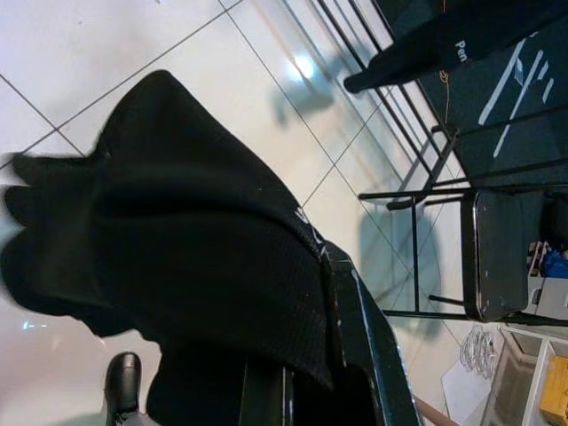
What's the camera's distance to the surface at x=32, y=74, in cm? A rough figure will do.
68

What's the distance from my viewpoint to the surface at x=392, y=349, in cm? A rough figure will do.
7

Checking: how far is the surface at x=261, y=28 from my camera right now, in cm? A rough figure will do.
100

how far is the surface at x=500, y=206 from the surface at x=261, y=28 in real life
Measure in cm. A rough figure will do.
91

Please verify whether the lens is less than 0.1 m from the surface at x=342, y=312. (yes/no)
yes

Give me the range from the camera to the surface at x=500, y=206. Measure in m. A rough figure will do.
1.13

